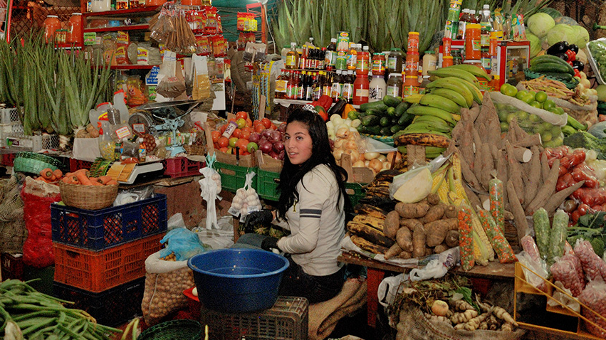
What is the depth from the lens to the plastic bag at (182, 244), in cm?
382.3
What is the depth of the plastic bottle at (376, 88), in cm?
519.1
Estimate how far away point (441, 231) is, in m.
2.980
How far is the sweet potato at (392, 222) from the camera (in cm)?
309.4
